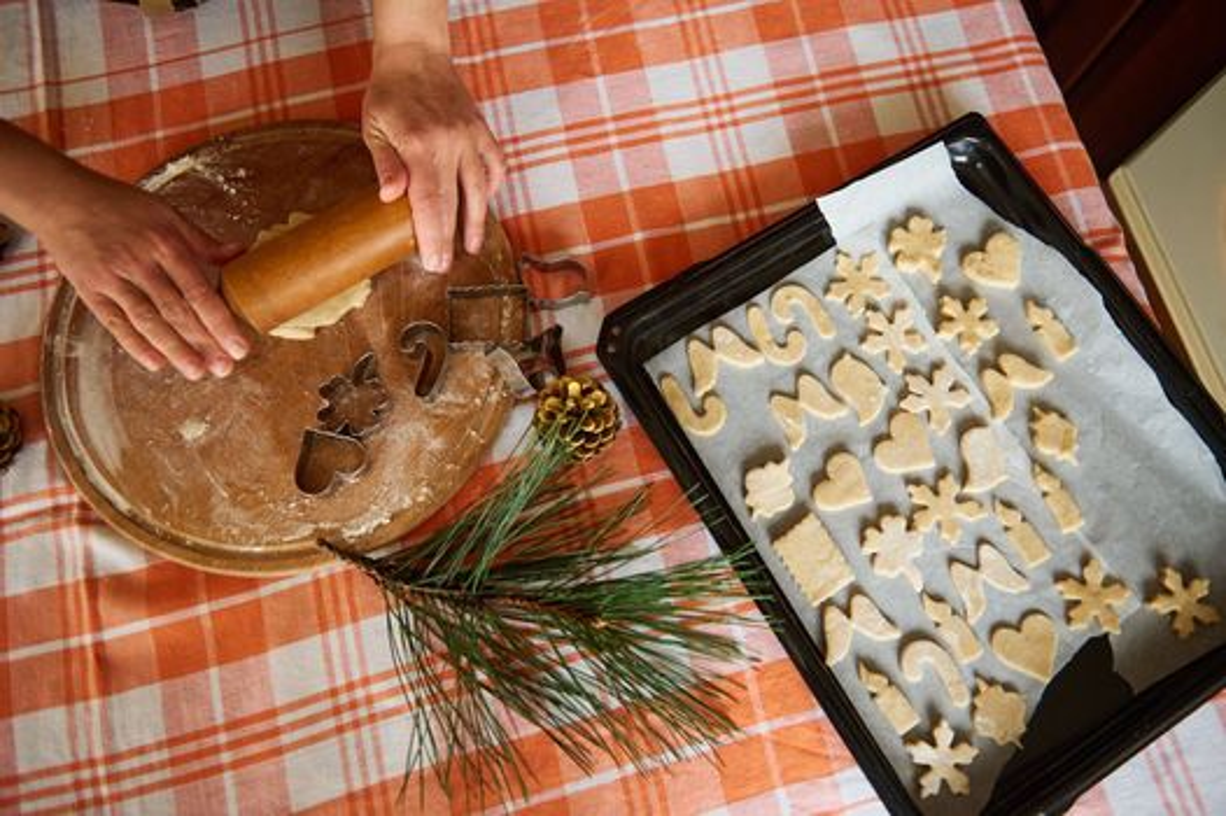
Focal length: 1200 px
The image puts the cut dough cookie seen at (814, 560) at a depth of 98.3 cm.
The straight-line distance between the round wooden board seen at (271, 395) and the cut dough cookie seen at (814, 560) is 48.0 cm.
In camera coordinates, the pine cone seen at (579, 416) has a depth of 93.7 cm.
